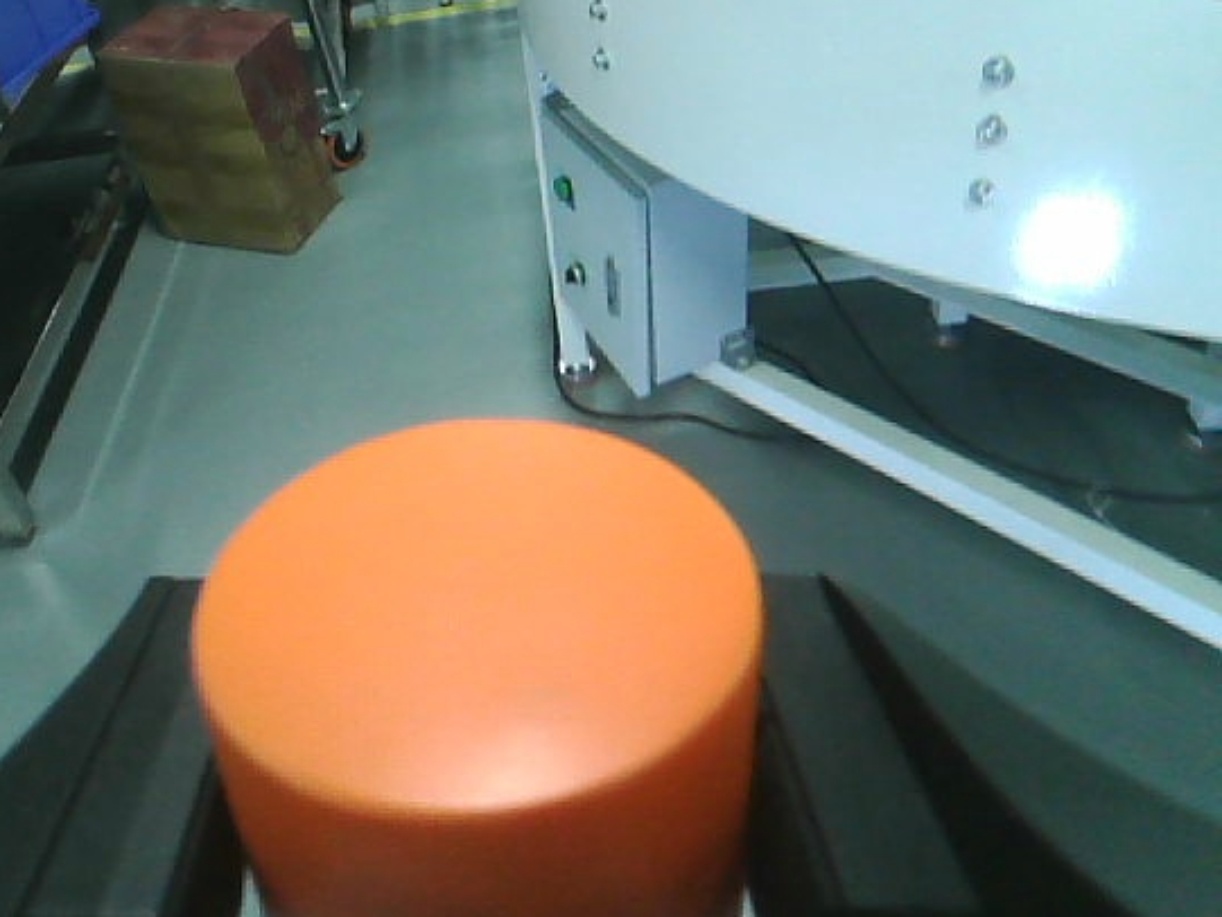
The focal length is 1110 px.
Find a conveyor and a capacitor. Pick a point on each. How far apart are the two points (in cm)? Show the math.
Conveyor: pixel (861, 55), depth ≈ 74.5 cm
Capacitor: pixel (479, 642), depth ≈ 8.0 cm
Difference across the image ≈ 32.8 cm
Depth difference = 74.5 − 8.0 = 66.5 cm
Total distance = √(difference across the image² + depth difference²) = √(32.8² + 66.5²) = 74.1 cm
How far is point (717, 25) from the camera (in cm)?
83.4
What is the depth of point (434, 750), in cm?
7.5
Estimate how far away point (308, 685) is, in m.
0.080
